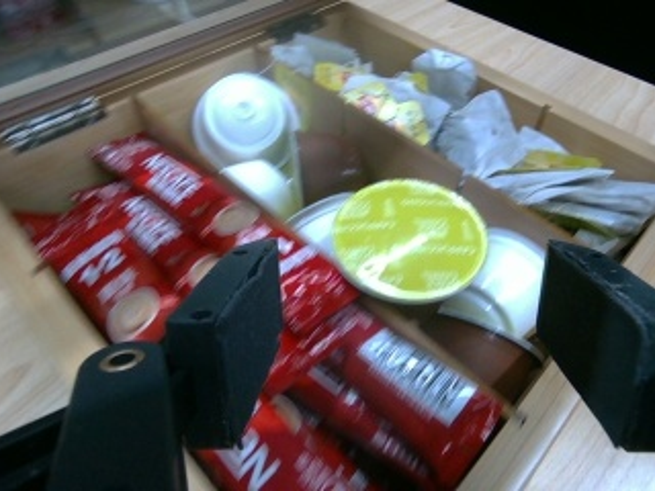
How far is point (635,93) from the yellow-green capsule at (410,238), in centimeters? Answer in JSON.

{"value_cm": 32.6}

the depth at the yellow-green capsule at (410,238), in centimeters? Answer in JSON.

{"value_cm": 14.5}

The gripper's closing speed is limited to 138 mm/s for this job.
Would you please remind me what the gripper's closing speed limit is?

The gripper's closing speed is limited to 138 mm/s.

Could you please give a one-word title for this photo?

Assortment

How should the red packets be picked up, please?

Gently, without tearing the wrapper.

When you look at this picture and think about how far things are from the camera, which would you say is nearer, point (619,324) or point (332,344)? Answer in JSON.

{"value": "point (619,324)"}

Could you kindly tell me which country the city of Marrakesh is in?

Marrakesh is in Morocco.

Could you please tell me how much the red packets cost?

The photo can't show that.

